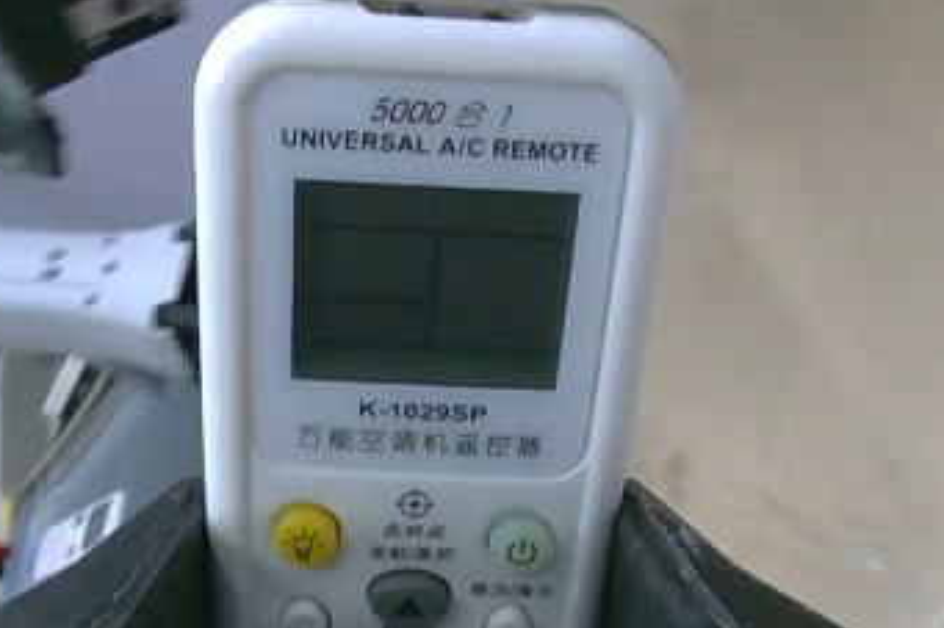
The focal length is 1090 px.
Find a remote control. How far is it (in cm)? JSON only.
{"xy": [436, 175], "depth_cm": 10.8}
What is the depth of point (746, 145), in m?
0.49
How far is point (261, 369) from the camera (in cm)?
11.7
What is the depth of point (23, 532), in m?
1.01
